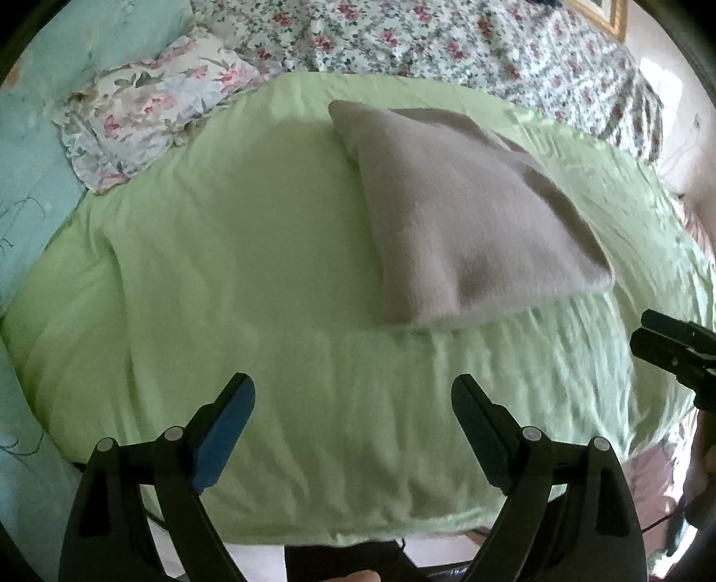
The range from the camera to the surface at x=382, y=336 is 178 mm.
The z-distance from the camera to the surface at x=478, y=100 is 423 mm.
Taking depth into account, the surface at x=128, y=320 and the surface at x=478, y=100 are 673 mm apart.
Between the surface at x=447, y=473 and the surface at x=382, y=336, the distance is 98 mm.
Between the surface at x=278, y=126 and the surface at x=249, y=502, the lens is nearest to the surface at x=249, y=502.
